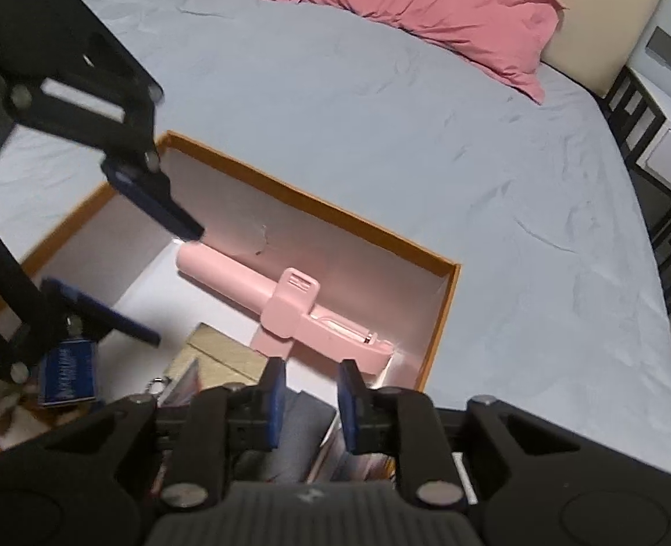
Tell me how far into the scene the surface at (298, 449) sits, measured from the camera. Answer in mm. 200 mm
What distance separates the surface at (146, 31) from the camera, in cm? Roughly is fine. 61 cm
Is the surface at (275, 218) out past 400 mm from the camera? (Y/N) N
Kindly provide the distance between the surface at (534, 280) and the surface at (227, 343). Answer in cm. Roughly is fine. 35 cm
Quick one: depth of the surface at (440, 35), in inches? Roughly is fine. 33 in
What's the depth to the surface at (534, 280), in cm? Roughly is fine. 45 cm
